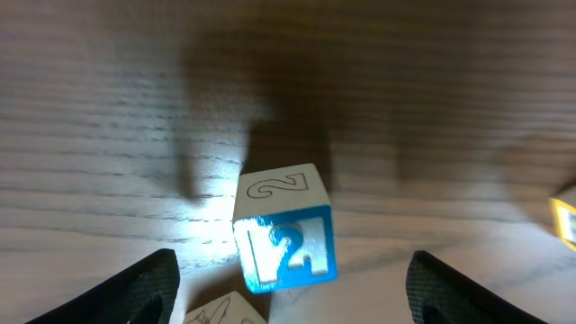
To face the block at pixel 283,210 head-on, the hand should translate 1 millimetre left and 23 millimetres up.
The block at pixel 283,210 has a depth from the camera of 84 millimetres.
